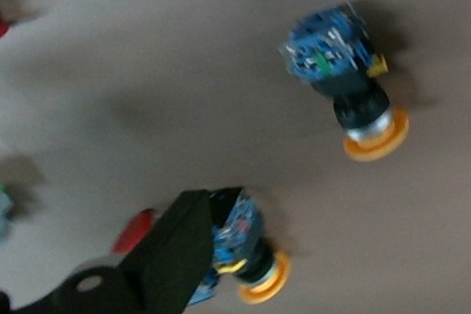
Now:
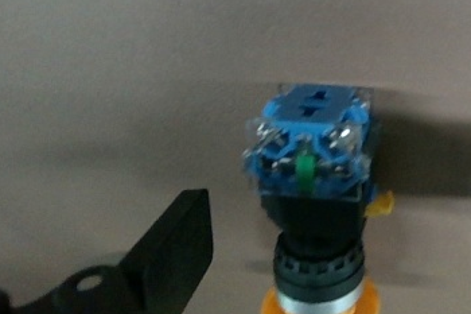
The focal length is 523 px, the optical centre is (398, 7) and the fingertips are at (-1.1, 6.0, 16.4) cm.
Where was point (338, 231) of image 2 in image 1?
[358, 87]
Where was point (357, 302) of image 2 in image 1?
[393, 119]
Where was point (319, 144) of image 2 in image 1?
[321, 47]
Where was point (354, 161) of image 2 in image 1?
[343, 49]
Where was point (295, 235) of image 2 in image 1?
[336, 96]
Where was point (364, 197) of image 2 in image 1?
[360, 67]
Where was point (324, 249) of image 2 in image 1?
[355, 99]
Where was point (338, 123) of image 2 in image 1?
[326, 31]
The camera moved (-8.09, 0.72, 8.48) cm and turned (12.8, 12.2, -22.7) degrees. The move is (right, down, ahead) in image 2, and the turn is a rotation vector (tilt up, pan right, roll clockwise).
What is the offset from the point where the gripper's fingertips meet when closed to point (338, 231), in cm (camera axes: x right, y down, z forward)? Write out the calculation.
In image 1: (358, 87)
Lens distortion: small
Without the rotation = (358, 87) rotated by (-12.8, -12.2, 22.7) degrees = (183, 169)
Shift in x = 183 - 338 = -155 px
Pixels from centre = 183 - 398 = -215 px
Depth = (focal length * move right - pixels from centre * move ahead) / shift = (523 * (-8.09) - (-215) * 8.48) / (-155) = (-4231.07 - (-1823.2)) / (-155) = -2407.87 / (-155) = 15.5 cm
Right of the camera = (x - centre x) * depth / focal length = (338 - 398) * 15.5 / 523 = -1.8 cm
Down from the camera = (y - centre y) * depth / focal length = (231 - 7) * 15.5 / 523 = 6.6 cm
From the fingertips = (right, down, depth) - fingertips = (-1.8, 6.6, 15.5) - (-1.1, 6.0, 16.4) = (-0.7, 0.6, -0.9) cm
Between the fingers? yes
